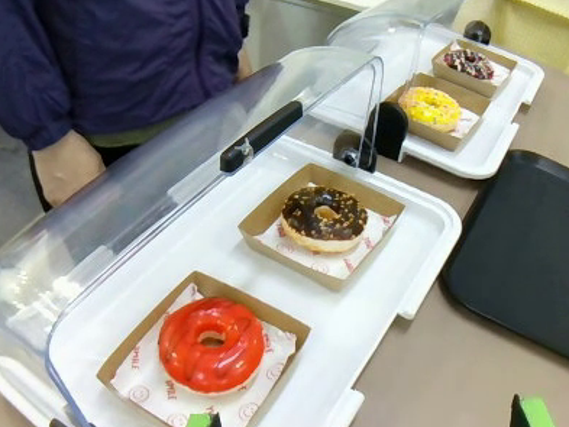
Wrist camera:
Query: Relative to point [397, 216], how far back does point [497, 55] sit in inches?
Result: Subtracting the depth of point [397, 216] from that of point [497, 55] gives 13.4 inches.
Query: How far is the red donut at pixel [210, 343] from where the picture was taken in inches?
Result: The distance from the camera to the red donut at pixel [210, 343] comes out to 17.3 inches.
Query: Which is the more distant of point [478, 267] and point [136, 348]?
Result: Given point [478, 267] and point [136, 348], the farther one from the lens is point [478, 267].
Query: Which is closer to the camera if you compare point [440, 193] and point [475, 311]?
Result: Of point [440, 193] and point [475, 311], the shallower in depth is point [475, 311].
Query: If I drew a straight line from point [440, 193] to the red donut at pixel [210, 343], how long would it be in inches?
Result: The red donut at pixel [210, 343] lies at a distance from point [440, 193] of about 14.5 inches.
